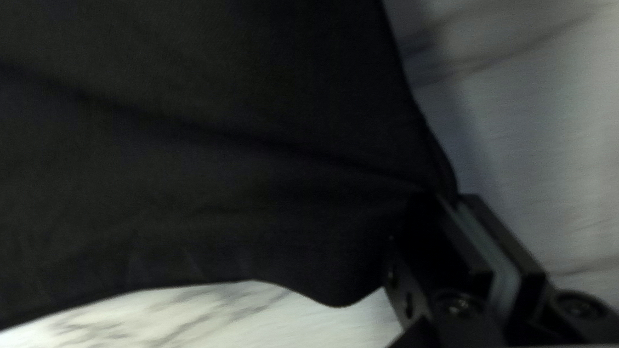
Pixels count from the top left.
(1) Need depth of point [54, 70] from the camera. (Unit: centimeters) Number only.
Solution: 21.8
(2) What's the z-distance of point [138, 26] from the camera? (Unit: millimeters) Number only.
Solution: 213
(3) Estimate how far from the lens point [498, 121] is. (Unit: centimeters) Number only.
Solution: 25.4
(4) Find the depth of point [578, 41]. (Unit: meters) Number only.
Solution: 0.244
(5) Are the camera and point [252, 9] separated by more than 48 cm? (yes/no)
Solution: no
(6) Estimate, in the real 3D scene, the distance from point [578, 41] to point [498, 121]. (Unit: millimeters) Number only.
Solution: 39
